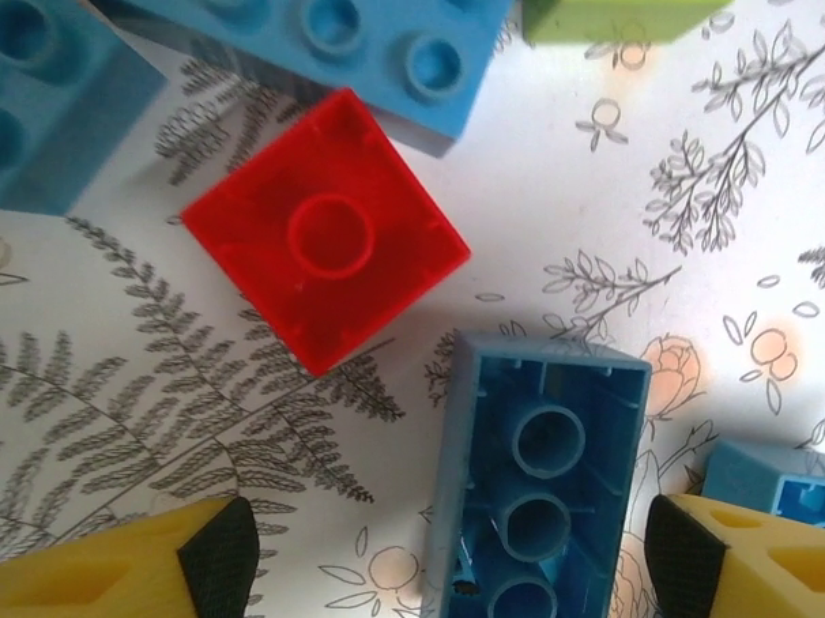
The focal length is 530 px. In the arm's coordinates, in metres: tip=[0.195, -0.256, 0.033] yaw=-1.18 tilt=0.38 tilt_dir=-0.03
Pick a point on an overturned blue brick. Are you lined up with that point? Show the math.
Overturned blue brick: at (538, 504)
Spot straight below the gripper: (450, 521)
Gap right in the image ≈ 0.017 m
Gap up in the image ≈ -0.001 m
Image right, in the arm's axes = (cos(yaw), sin(yaw)) = (cos(-1.18), sin(-1.18)) = (0.381, -0.925)
Image up, in the arm's axes = (-sin(yaw), cos(yaw)) = (0.925, 0.381)
Move = gap right * image right + gap up * image up = 0.017 * (0.381, -0.925) + (-0.001) * (0.925, 0.381) = (0.006, -0.016) m
Goal = tip + move = (0.195, -0.256) + (0.006, -0.016) = (0.201, -0.272) m
Distance to move = sqrt(0.006^2 + (-0.016)^2) = 0.017 m
Lined up (within 0.02 m)? 0.017 < 0.02, so yes
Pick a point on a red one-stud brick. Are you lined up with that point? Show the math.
Red one-stud brick: at (327, 232)
Spot straight below the gripper: (450, 521)
Gap right in the image ≈ -0.019 m
Gap up in the image ≈ 0.050 m
Image right, in the arm's axes = (cos(yaw), sin(yaw)) = (cos(-1.18), sin(-1.18)) = (0.381, -0.925)
Image up, in the arm's axes = (-sin(yaw), cos(yaw)) = (0.925, 0.381)
Move = gap right * image right + gap up * image up = -0.019 * (0.381, -0.925) + 0.050 * (0.925, 0.381) = (0.039, 0.037) m
Goal = tip + move = (0.195, -0.256) + (0.039, 0.037) = (0.234, -0.219) m
Distance to move = sqrt(0.039^2 + 0.037^2) = 0.054 m
Lined up (within 0.02 m)? 0.054 >= 0.02, so no
